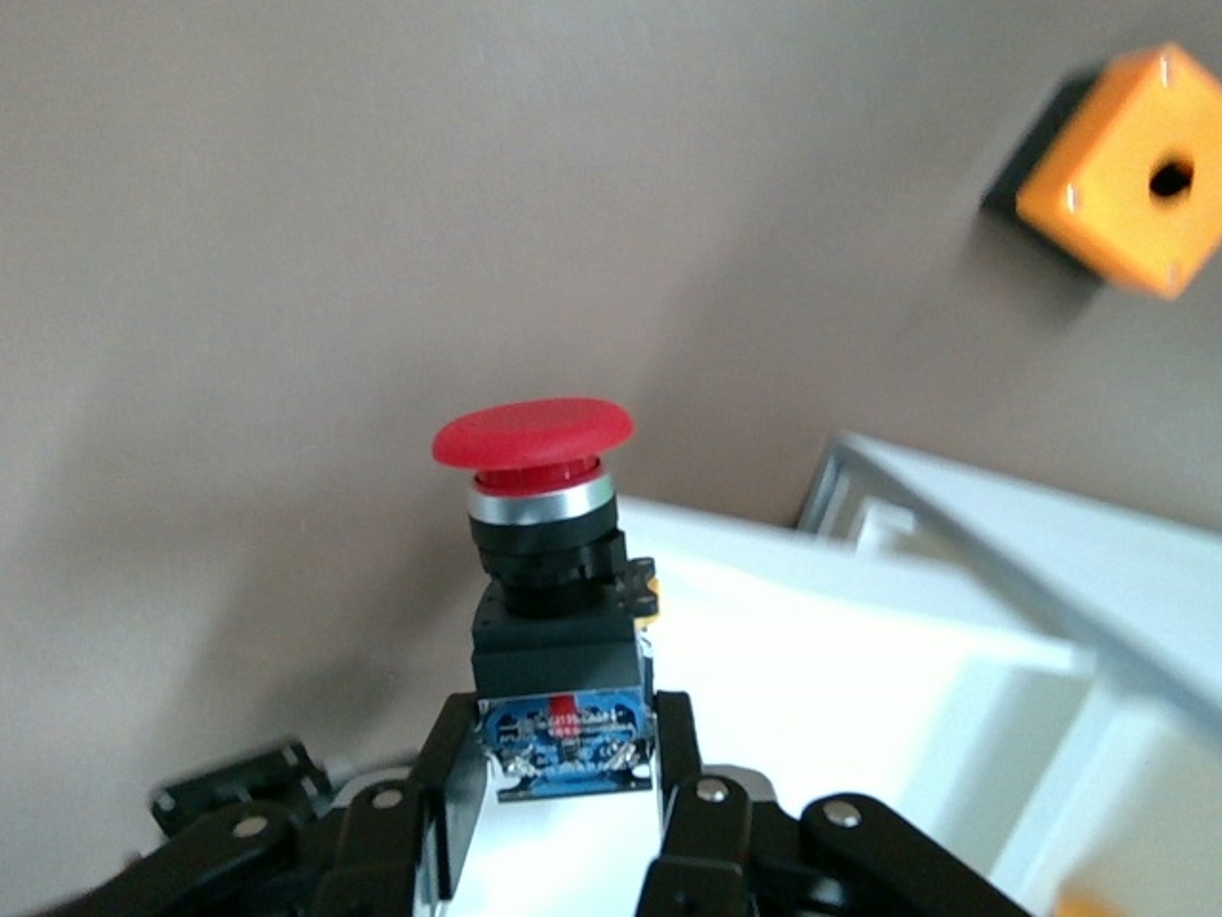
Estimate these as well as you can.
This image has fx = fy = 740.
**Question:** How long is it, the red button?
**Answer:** 1.5 inches

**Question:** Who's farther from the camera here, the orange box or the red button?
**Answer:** the orange box

